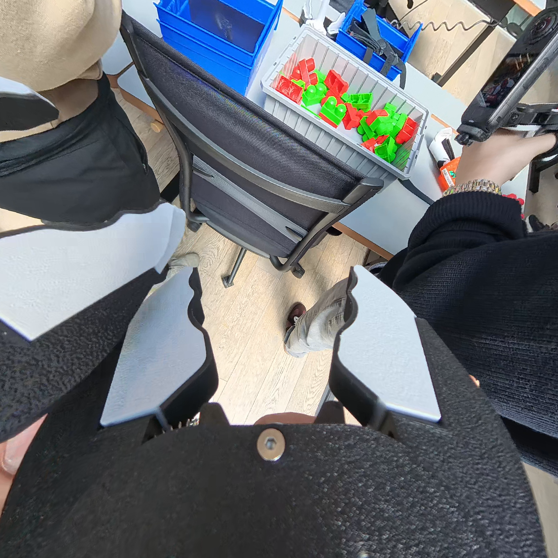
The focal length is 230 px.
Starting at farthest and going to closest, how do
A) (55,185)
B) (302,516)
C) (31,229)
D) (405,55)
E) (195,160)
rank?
(405,55) > (195,160) > (55,185) > (31,229) > (302,516)

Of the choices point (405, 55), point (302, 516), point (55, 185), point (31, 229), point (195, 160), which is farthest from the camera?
point (405, 55)

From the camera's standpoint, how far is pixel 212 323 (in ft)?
3.875

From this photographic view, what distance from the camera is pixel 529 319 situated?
0.628ft

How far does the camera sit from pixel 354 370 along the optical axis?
6.9cm

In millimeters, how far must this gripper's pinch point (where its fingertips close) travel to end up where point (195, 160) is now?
659

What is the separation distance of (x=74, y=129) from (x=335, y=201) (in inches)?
15.27

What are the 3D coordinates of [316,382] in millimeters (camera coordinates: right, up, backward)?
(200, -554, -1252)

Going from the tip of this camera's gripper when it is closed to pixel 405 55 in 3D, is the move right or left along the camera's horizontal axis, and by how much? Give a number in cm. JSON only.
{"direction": "right", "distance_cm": 38.7}

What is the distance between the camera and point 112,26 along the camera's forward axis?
0.221 metres

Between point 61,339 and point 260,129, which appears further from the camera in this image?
point 260,129

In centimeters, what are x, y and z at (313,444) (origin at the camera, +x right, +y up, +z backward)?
(0.7, -3.5, -5.0)

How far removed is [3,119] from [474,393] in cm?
18.1

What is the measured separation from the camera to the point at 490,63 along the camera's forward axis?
8.131 feet

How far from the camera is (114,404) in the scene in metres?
0.061

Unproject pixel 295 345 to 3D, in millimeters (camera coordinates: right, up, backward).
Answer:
(66, -274, -964)

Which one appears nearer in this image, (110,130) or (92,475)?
(92,475)

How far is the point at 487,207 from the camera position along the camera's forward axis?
11.05 inches

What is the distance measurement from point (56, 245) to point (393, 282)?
0.360m

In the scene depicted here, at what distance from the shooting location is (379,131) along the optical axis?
2.094 feet

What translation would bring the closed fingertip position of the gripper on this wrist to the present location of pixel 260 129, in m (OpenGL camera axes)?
(-0.027, 0.234, -0.236)

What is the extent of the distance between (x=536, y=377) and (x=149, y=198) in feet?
2.188

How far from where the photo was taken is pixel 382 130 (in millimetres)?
635

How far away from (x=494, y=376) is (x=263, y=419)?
8.43 inches

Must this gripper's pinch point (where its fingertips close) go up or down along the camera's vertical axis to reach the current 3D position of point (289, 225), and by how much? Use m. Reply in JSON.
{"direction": "up", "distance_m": 0.160}

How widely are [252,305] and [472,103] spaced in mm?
1092
